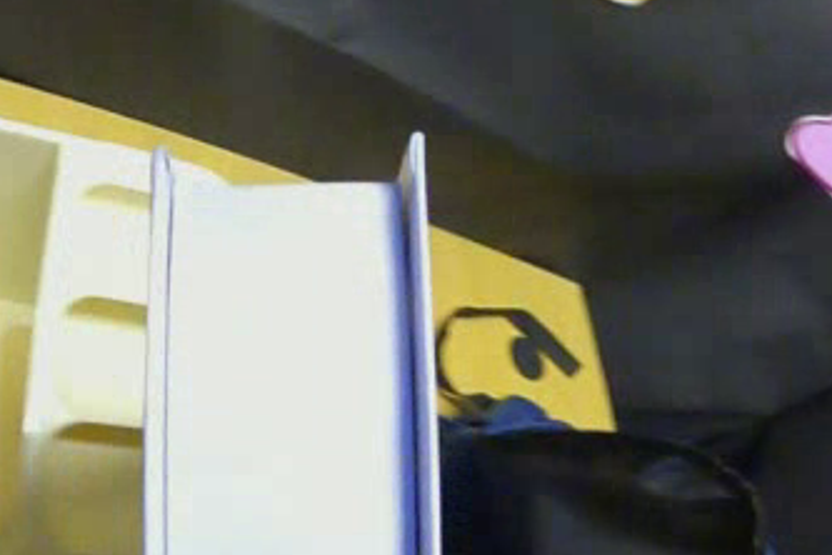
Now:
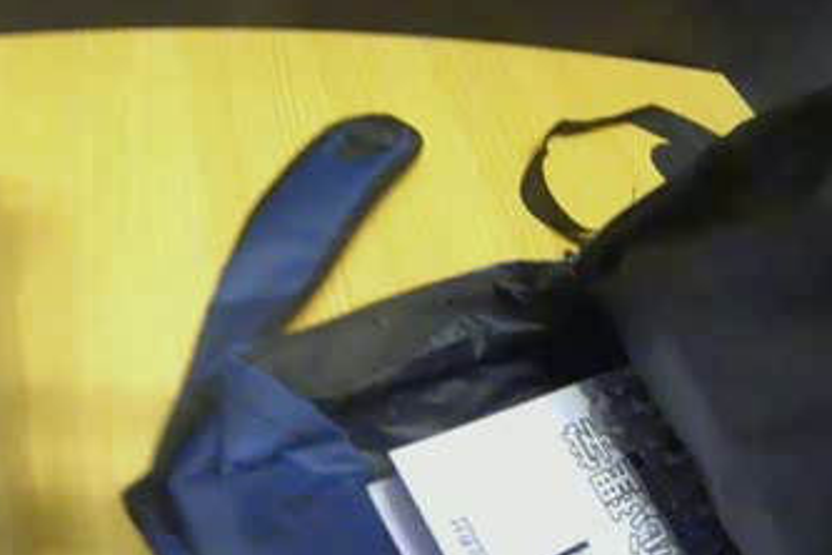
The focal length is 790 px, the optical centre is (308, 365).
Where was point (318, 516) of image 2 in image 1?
hidden
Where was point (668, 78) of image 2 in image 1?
[540, 282]
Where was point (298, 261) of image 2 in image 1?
hidden
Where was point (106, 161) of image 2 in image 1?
hidden
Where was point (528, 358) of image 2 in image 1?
hidden
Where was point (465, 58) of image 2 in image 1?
hidden
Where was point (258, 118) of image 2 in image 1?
hidden
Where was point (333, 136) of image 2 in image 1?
hidden
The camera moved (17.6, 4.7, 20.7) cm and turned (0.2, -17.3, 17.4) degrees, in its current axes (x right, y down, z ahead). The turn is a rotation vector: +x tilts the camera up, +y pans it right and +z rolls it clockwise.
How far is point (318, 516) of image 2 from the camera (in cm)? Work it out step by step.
Match in image 1: hidden, so can't triangulate
Depth ≈ 28.7 cm
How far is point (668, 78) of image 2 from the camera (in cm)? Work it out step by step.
Match in image 1: (540, 282)
Lens distortion: too large to triangulate
Depth ≈ 58.6 cm
